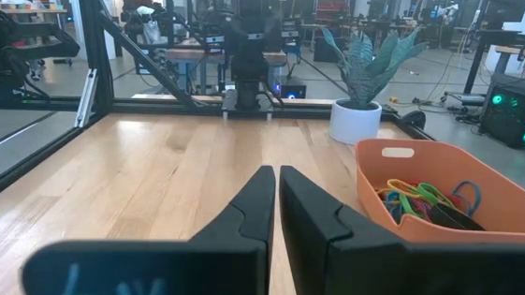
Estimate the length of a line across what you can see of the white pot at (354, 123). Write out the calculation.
Physical size ≈ 9.8 cm
Edge pixels: (330, 120), (379, 123)
Apparent size = √((379 − 330)² + (123 − 120)²) = 49 px
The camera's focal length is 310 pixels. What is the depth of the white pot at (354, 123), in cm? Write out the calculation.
Distance = focal length × physical size ÷ apparent size = 310 × 9.8 ÷ 49 = 62.0 cm
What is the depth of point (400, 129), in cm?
70.4
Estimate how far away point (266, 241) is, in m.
0.061
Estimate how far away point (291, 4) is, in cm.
305.1
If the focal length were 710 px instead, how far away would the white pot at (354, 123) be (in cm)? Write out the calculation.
Distance = focal length × physical size ÷ apparent size = 710 × 9.8 ÷ 49 = 142.0 cm
